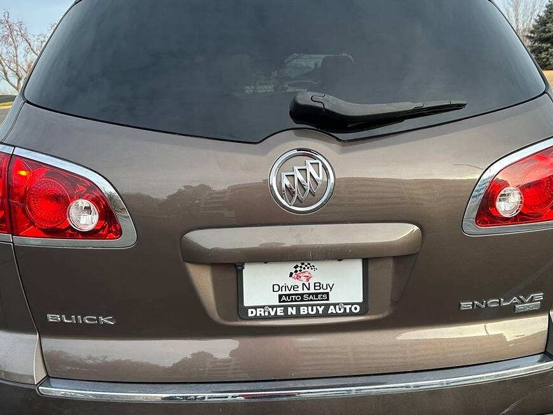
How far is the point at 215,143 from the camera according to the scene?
151cm

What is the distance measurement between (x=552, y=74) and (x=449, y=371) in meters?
40.4

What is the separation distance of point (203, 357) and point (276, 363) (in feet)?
0.66

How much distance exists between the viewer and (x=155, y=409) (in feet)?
4.95

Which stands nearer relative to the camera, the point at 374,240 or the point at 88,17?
the point at 374,240

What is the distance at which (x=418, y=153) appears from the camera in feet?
4.96

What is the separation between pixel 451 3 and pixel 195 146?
97 centimetres

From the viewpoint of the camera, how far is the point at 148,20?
177cm

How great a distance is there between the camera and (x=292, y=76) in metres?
1.60

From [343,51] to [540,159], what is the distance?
646mm

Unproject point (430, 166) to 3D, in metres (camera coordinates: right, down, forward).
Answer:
(0.41, -0.11, 1.51)

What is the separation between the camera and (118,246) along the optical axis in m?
1.52

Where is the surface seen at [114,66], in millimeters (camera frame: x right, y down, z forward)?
(-471, -411, 1700)

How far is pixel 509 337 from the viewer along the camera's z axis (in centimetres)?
158

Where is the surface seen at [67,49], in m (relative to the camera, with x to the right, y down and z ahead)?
(-0.65, -0.49, 1.83)

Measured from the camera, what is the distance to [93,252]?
60.3 inches

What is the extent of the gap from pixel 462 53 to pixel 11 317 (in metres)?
1.53

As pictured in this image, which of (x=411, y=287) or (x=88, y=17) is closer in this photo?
(x=411, y=287)

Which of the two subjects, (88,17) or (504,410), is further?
(88,17)

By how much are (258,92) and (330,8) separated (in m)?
0.39

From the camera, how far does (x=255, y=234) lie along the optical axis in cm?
149
